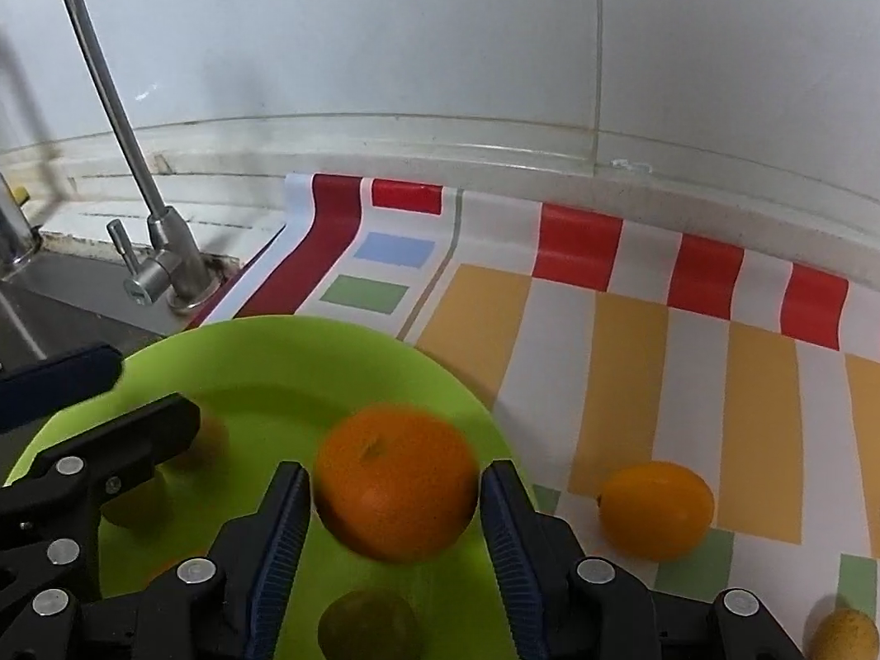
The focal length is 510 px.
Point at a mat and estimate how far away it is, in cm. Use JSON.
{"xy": [636, 348], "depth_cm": 20.6}
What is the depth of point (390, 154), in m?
0.270
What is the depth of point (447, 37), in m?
0.221
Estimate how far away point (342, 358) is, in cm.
20.2
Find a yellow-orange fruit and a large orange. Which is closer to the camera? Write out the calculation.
Yellow-orange fruit: pixel (656, 509), depth ≈ 13.2 cm
Large orange: pixel (396, 480), depth ≈ 10.3 cm
Depths: 10.3 < 13.2
Closer: large orange
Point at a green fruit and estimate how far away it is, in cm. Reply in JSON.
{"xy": [367, 633], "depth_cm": 11.8}
